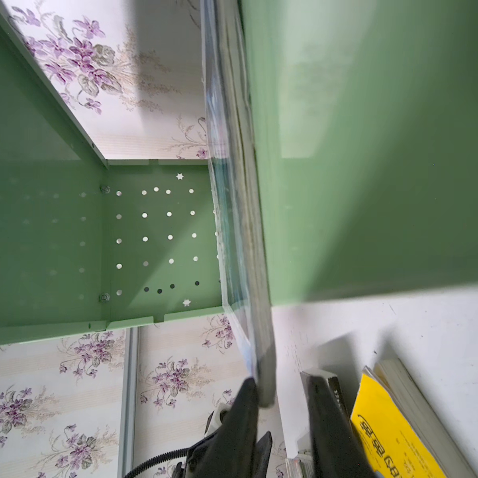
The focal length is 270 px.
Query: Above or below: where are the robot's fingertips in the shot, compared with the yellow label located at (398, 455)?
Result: above
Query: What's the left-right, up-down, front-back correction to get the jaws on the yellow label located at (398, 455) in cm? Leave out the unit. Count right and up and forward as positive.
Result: (9, -14, 5)
